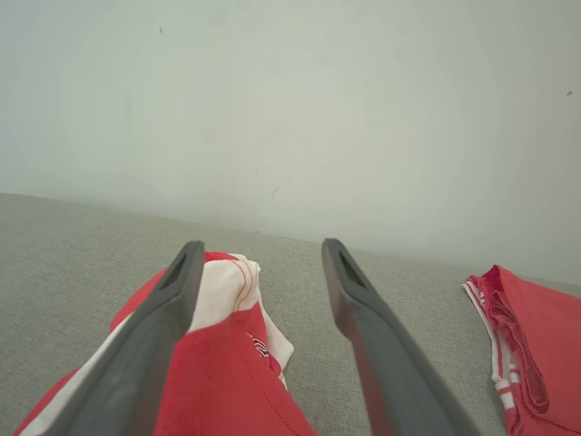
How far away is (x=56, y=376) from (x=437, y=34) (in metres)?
0.541

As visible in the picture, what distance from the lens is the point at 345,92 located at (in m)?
0.444

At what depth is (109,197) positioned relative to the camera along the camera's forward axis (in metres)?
0.607

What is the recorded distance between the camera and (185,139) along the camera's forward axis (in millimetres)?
520

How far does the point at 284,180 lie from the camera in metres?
0.518

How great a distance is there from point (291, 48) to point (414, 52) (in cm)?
16.4

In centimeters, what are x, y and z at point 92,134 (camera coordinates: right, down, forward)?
(-37.9, -16.1, 55.0)

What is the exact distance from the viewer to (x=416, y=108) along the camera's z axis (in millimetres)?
435

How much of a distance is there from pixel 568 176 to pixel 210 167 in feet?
1.808

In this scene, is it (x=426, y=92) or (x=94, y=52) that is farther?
(x=94, y=52)

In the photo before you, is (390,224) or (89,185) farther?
(89,185)

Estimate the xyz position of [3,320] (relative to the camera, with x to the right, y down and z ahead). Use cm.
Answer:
(-25.9, 9.1, 23.7)

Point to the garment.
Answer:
(232,364)

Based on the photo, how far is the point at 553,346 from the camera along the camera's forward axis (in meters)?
0.222

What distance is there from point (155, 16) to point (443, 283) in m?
0.544

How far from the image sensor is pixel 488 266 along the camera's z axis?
0.511m

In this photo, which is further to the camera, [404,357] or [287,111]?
[287,111]

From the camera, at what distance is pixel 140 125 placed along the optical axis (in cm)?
52.5
